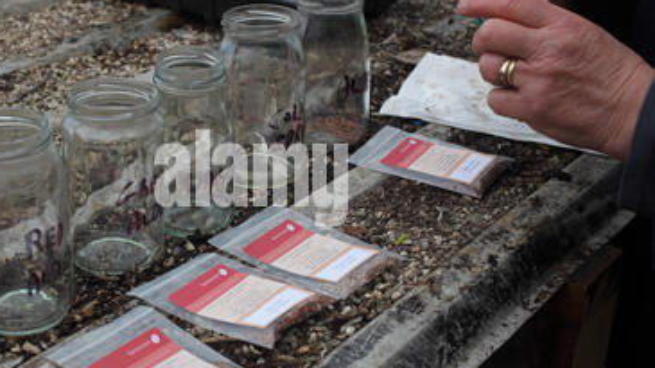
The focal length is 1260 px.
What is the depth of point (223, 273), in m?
0.788
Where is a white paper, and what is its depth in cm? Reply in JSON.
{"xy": [456, 101], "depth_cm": 101.7}
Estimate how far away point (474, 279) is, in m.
0.801
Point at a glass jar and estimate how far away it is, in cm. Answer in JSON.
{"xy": [13, 221], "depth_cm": 74.1}
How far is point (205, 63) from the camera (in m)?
0.831
